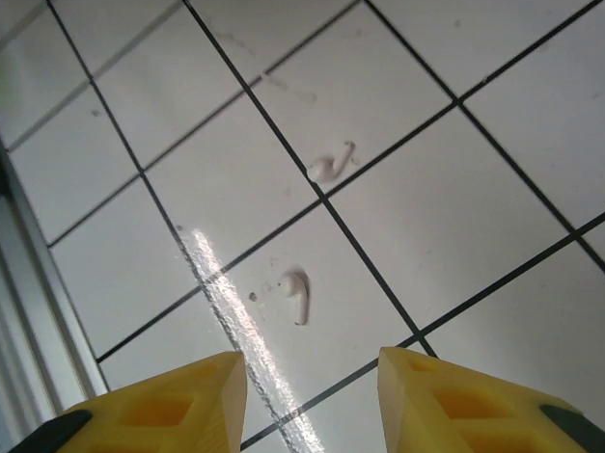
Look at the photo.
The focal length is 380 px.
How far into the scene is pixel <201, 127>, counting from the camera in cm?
27.5

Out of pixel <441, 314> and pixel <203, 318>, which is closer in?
pixel <441, 314>

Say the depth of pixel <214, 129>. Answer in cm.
27.2

